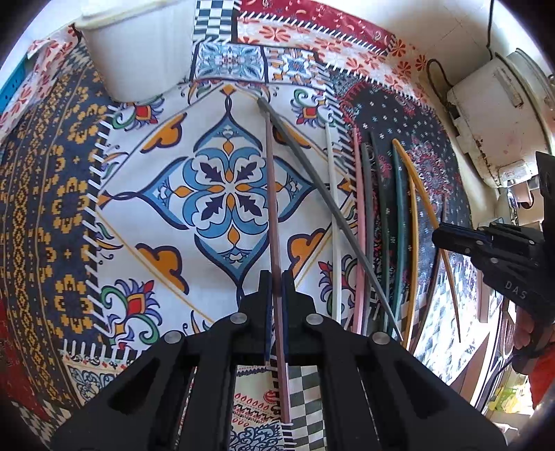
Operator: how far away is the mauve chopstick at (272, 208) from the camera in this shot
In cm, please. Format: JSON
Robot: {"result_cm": 13.7}
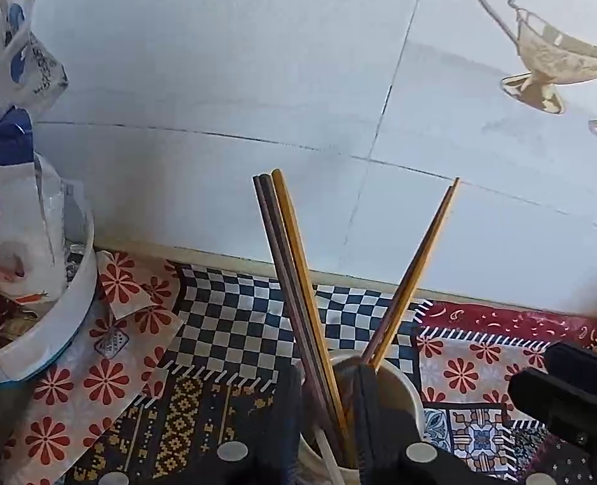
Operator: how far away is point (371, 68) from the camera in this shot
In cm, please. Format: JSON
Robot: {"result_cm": 23.4}
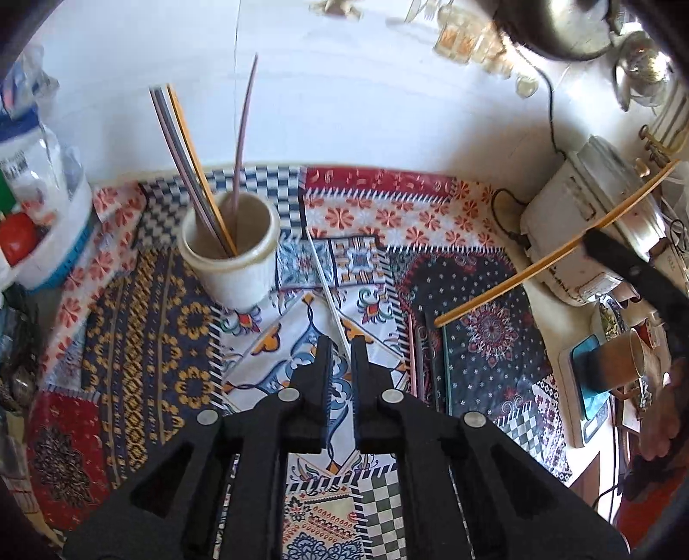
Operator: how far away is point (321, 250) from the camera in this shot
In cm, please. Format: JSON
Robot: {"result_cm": 32.7}
